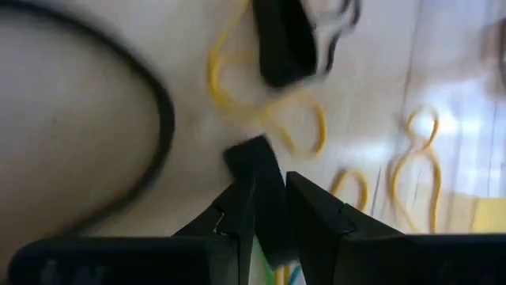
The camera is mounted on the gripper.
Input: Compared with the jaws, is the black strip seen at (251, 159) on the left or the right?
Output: Left, I think.
